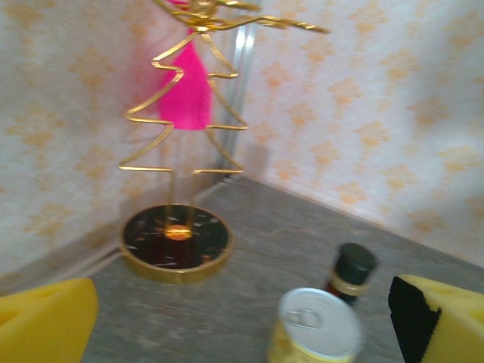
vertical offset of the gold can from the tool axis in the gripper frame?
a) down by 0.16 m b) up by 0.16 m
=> a) down by 0.16 m
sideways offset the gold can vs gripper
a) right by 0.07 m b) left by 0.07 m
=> a) right by 0.07 m
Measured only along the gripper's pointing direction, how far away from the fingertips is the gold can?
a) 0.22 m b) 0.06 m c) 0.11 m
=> c) 0.11 m
